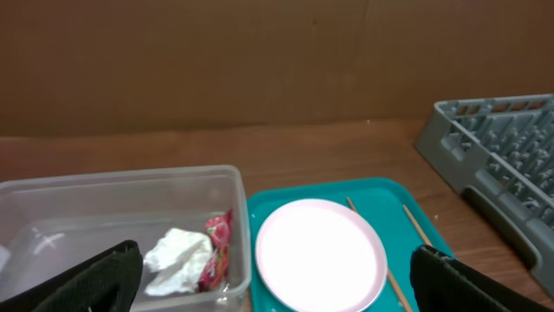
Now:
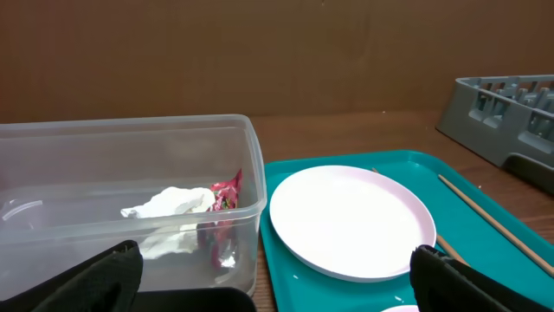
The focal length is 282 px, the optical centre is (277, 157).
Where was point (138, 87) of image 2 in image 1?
[135, 103]
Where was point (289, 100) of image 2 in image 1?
[279, 112]
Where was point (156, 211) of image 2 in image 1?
[163, 257]
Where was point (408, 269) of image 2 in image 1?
[358, 309]
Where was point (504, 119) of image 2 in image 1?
[467, 154]
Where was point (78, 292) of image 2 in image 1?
on the gripper
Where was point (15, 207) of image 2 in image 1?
[42, 241]
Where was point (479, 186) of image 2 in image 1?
[436, 216]
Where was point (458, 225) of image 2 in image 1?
[408, 259]
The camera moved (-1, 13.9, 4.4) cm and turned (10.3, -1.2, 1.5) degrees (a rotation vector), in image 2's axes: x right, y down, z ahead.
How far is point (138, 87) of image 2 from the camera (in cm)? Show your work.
Same point in image 1: (135, 103)
Lens distortion: small
Corrected for the turn = (135, 103) rotated by (-10.3, 1.2, -1.5) degrees = (144, 158)
Parallax in y = 158 - 87 = 71 px
Pixels from centre = 158 - 157 = 1 px
Depth = (focal length * move down - pixels from centre * move ahead) / parallax = (282 * 13.9 - 1 * 4.4) / 71 = (3919.8 - 4.4) / 71 = 3915.4 / 71 = 55.1 cm
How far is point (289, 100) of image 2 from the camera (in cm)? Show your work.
Same point in image 1: (279, 112)
Lens distortion: small
Corrected for the turn = (279, 112) rotated by (-10.3, 1.2, -1.5) degrees = (284, 163)
Parallax in y = 163 - 100 = 63 px
Pixels from centre = 163 - 157 = 6 px
Depth = (focal length * move down - pixels from centre * move ahead) / parallax = (282 * 13.9 - 6 * 4.4) / 63 = (3919.8 - 26.4) / 63 = 3893.4 / 63 = 61.8 cm
